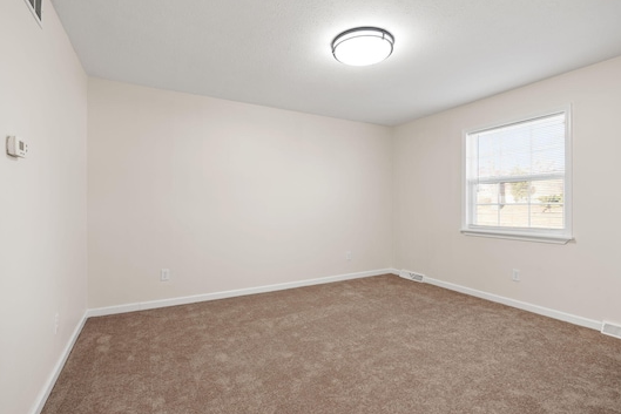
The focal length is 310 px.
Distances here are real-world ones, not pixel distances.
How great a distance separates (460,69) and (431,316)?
251cm

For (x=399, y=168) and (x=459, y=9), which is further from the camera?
(x=399, y=168)

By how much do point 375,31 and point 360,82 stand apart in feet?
3.59

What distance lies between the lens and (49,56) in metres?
2.04

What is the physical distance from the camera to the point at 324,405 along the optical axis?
184 centimetres

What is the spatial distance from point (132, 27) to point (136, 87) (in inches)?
50.1

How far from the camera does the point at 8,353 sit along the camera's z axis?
142 centimetres

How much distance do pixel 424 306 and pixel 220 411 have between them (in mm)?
2546

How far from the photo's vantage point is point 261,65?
9.59 feet

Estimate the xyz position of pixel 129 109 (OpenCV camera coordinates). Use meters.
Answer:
(-1.97, -1.07, 3.41)

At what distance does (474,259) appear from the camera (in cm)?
397

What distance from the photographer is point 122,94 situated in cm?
338

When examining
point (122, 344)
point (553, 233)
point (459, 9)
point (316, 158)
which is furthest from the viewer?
point (316, 158)

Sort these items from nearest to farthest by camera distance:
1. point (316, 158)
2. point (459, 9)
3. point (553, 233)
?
1. point (459, 9)
2. point (553, 233)
3. point (316, 158)

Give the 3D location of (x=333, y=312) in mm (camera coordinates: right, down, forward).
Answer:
(263, 1152, 3414)

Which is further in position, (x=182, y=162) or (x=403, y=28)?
(x=182, y=162)

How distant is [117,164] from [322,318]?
8.94 feet

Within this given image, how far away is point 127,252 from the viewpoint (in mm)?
3427

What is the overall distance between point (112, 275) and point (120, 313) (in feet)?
1.38

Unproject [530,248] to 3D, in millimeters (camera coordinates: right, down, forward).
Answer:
(2426, 451, 3388)

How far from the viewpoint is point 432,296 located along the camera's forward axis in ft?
13.0

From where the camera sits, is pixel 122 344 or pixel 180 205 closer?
pixel 122 344

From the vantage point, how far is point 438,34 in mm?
2351
